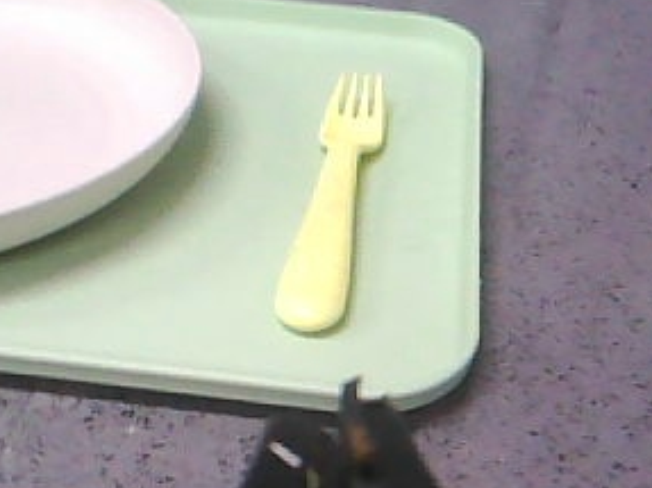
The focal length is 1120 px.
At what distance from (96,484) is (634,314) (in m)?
0.180

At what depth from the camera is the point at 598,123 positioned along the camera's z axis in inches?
18.78

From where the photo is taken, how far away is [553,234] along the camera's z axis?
0.405 metres

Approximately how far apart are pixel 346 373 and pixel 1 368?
100 millimetres

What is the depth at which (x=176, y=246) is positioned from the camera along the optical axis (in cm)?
38.3

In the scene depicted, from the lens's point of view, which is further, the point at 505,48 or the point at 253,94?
the point at 505,48

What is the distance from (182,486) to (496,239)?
0.156 m

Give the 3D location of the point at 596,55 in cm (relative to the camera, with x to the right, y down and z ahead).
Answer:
(12.9, -9.0, 53.4)

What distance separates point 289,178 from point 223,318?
0.089 m

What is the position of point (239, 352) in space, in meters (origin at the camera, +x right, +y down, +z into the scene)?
(-0.026, 0.033, 0.339)

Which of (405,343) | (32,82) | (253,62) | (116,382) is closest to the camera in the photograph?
(116,382)

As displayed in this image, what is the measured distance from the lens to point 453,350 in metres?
0.342

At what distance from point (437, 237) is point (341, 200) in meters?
0.036

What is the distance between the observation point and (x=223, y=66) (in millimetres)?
500

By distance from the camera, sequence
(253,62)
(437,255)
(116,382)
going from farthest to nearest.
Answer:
(253,62) > (437,255) > (116,382)

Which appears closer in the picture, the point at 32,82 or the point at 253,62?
the point at 32,82

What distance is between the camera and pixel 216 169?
0.427 m

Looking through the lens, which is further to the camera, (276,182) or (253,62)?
(253,62)

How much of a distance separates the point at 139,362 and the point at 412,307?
89 millimetres

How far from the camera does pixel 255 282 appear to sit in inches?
14.54

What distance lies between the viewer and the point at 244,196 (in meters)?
0.413

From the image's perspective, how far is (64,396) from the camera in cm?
32.4

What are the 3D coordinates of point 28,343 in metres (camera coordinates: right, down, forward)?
(-0.090, 0.030, 0.338)
